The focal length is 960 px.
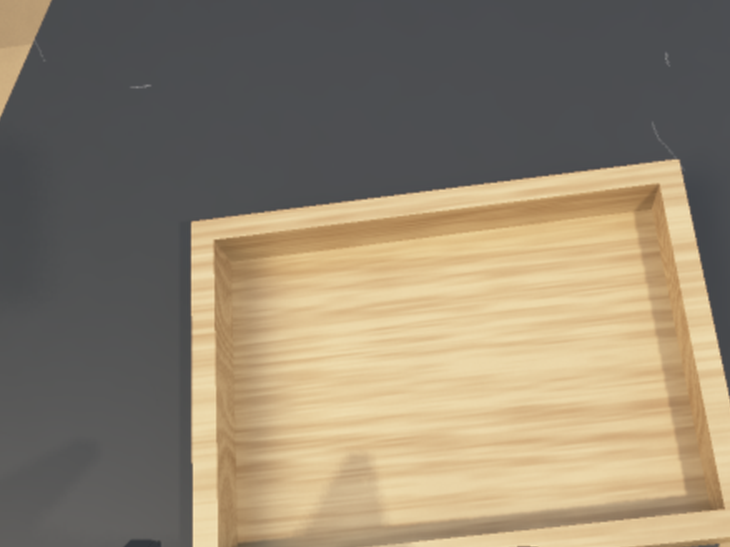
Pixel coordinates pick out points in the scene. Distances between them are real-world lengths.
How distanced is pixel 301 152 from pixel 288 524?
12.4cm

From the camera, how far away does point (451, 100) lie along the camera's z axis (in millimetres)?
328

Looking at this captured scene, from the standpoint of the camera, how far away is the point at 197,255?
297 mm

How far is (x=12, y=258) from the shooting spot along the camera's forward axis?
333 millimetres

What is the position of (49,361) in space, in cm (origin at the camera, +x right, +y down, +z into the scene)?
(-10.2, 2.8, 31.7)

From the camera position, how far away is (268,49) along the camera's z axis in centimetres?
34.7

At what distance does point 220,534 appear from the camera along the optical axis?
0.881ft

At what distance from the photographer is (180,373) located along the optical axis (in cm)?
30.9

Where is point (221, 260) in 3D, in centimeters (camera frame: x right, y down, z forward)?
(-4.5, -0.4, 30.5)

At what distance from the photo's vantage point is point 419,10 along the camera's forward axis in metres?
0.342

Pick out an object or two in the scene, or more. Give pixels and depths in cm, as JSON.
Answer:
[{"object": "tray", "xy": [461, 379], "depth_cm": 29.0}]

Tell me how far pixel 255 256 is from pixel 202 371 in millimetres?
47

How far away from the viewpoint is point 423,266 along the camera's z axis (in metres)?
0.305
